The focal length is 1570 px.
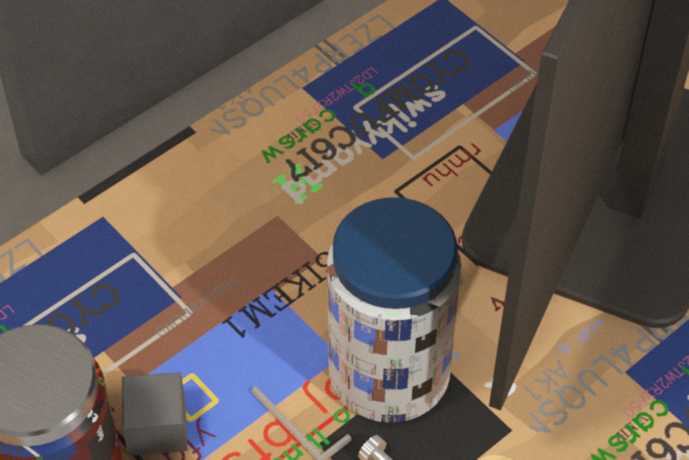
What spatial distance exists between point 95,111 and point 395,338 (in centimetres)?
133.3

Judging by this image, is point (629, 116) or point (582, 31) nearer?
point (582, 31)

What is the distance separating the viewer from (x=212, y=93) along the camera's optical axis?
232.5 centimetres

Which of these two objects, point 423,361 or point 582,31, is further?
point 423,361

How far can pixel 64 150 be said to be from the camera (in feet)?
7.306

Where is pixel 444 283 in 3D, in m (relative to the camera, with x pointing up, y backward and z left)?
(-0.032, -0.945, -0.060)

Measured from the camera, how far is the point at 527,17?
127.6 cm

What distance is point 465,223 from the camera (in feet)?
3.745

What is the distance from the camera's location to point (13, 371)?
0.919m

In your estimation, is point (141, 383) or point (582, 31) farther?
point (141, 383)

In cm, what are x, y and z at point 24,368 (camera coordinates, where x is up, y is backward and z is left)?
(-8.1, -92.0, 18.8)

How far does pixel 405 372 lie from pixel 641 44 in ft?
0.850

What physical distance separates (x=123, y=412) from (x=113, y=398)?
5.2 cm

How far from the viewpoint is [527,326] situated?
0.951m

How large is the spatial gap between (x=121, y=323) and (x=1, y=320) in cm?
8.5

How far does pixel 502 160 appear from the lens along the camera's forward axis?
3.853 ft

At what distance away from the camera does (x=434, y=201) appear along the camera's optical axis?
3.819ft

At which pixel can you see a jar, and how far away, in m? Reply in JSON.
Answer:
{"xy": [392, 308], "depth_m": 0.942}
